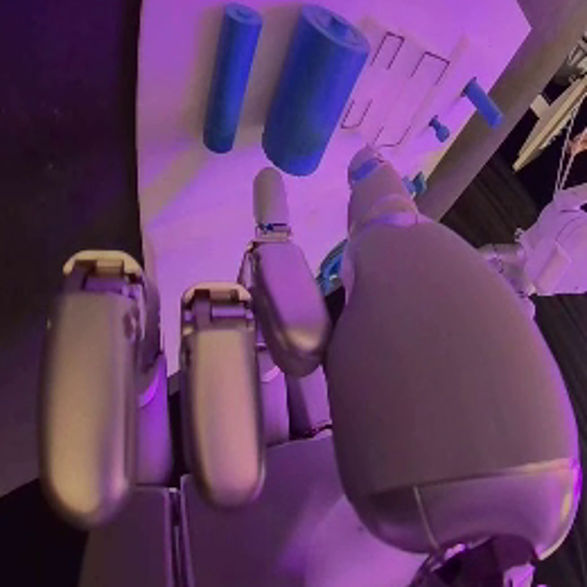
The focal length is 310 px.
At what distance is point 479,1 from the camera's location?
0.153 metres

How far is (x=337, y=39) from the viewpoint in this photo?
0.320 ft

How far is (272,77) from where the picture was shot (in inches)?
5.07

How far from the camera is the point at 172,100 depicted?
4.29 inches

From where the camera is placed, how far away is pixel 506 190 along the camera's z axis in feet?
6.011

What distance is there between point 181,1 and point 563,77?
1844 mm

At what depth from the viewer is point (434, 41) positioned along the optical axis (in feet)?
0.547

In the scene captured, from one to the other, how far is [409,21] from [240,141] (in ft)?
0.383

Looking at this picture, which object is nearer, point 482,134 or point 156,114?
point 156,114

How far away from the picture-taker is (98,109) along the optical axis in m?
0.094

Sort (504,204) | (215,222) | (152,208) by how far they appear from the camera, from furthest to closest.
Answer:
(504,204) > (215,222) > (152,208)

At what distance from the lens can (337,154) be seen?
0.700 feet

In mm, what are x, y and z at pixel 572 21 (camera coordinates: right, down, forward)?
(444, -350, 271)

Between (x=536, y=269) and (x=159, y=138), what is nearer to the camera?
(x=159, y=138)

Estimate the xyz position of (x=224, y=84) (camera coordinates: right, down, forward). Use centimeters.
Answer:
(-2.7, -6.2, 10.2)

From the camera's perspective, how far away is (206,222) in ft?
0.592

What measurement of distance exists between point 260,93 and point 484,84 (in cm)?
28.1

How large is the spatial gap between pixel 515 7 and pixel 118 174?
335mm

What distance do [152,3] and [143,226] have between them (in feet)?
0.306

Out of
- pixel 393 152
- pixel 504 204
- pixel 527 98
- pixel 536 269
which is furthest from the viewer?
pixel 504 204

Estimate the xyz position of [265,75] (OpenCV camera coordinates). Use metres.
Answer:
(-0.015, -0.079, 0.125)

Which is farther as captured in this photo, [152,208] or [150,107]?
[152,208]

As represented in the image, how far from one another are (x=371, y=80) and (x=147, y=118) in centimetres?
11.9
